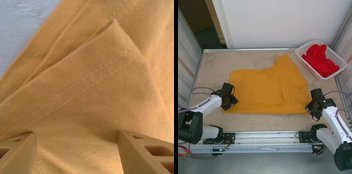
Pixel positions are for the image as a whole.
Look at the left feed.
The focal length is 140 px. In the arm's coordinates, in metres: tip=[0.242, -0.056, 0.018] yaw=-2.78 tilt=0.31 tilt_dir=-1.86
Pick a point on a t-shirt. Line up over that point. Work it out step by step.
T-shirt: pixel (97, 90)
Where the gripper would land: (75, 136)
Error right in the picture ≈ 0.013 m
Error up in the picture ≈ 0.032 m
Picture right, in the arm's axes = (cos(yaw), sin(yaw)) = (cos(-2.78), sin(-2.78)) = (-0.935, -0.354)
Picture up, in the arm's axes = (-sin(yaw), cos(yaw)) = (0.354, -0.935)
Move = error right × picture right + error up × picture up = 0.013 × (-0.935, -0.354) + 0.032 × (0.354, -0.935) = (-0.001, -0.035) m
Target = tip + move = (0.242, -0.056) + (-0.001, -0.035) = (0.241, -0.091) m
Length of the move = √((-0.001)² + (-0.035)²) = 0.035 m
Lined up to begin with (within 0.02 m)? 0.035 ≥ 0.02, so no
